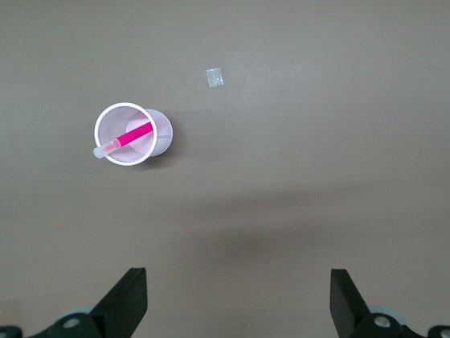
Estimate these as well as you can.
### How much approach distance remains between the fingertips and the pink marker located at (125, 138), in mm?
approximately 302 mm

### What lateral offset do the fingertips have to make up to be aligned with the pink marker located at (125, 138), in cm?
left by 18.9 cm

